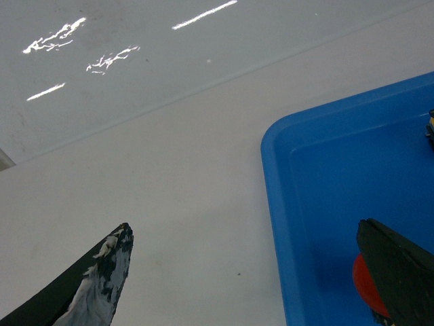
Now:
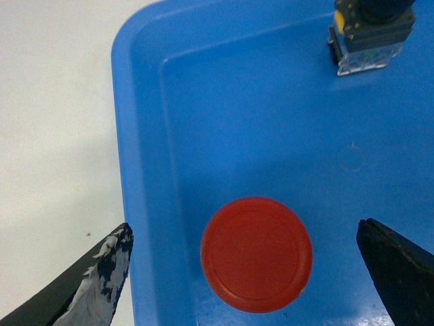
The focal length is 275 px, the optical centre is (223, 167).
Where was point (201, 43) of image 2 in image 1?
[321, 138]
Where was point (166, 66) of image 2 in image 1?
[294, 153]
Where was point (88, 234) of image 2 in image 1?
[239, 274]
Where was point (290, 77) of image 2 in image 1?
[396, 161]
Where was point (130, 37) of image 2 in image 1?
[274, 136]
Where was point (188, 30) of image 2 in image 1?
[312, 129]
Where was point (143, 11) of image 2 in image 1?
[282, 120]
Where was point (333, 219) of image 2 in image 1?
out of view
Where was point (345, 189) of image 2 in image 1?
out of view
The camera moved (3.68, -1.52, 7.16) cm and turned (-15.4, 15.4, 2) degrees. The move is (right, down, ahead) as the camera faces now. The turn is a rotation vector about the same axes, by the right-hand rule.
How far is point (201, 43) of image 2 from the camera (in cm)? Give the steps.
Match in image 1: (321, 138)
Lens distortion: small
Without the rotation = (321, 138) rotated by (15.4, -15.4, -2) degrees = (244, 61)
Shift in x = 244 - 201 = 43 px
Pixels from centre = 244 - 223 = 21 px
Depth = (focal length × move right - pixels from centre × move ahead) / shift = (275 × 3.68 - 21 × 7.16) / 43 = (1012 - 150.36) / 43 = 861.64 / 43 = 20.0 cm
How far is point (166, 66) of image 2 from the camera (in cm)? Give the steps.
Match in image 1: (294, 153)
Lens distortion: small
Without the rotation = (294, 153) rotated by (15.4, -15.4, -2) degrees = (218, 76)
Shift in x = 218 - 166 = 52 px
Pixels from centre = 218 - 223 = -5 px
Depth = (focal length × move right - pixels from centre × move ahead) / shift = (275 × 3.68 - (-5) × 7.16) / 52 = (1012 - (-35.8)) / 52 = 1047.8 / 52 = 20.1 cm
